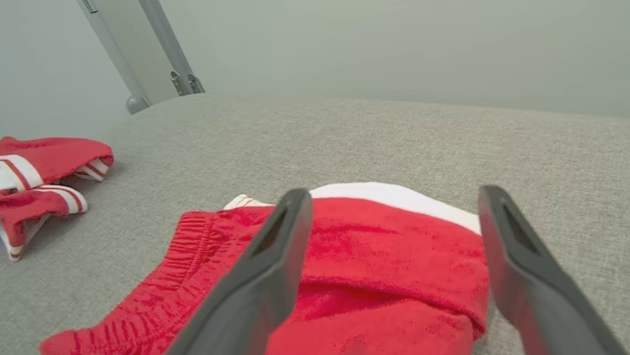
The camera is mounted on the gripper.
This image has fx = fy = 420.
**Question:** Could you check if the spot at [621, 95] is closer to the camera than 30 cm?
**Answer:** No

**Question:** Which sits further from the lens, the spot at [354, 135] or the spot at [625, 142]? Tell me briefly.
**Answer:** The spot at [354, 135].

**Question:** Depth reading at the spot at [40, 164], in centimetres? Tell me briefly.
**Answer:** 37.9 cm.

